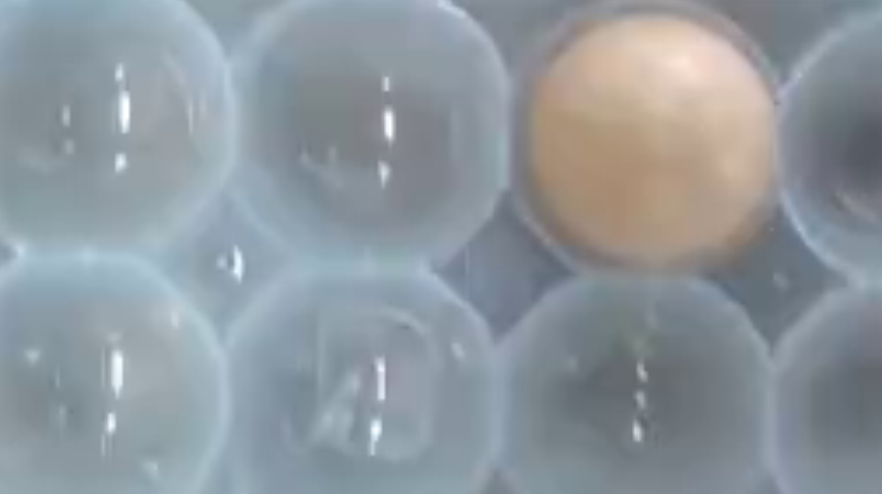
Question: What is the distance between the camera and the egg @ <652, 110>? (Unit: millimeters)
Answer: 219 millimeters.

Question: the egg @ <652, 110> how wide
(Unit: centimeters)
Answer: 4.1 centimeters.

